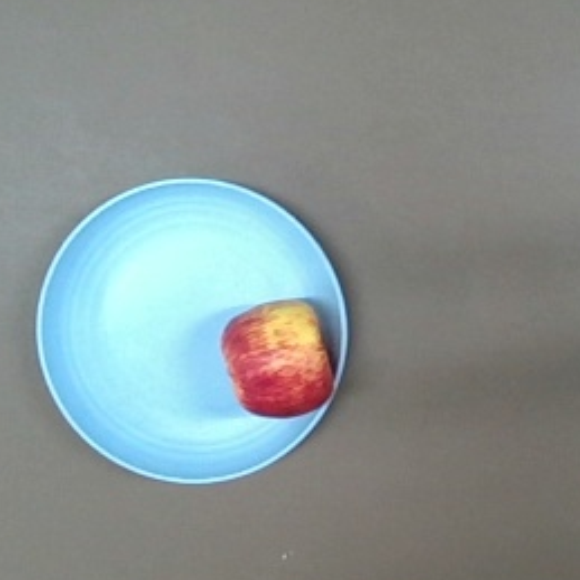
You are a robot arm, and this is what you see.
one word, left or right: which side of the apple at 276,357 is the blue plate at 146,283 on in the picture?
left
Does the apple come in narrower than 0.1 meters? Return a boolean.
true
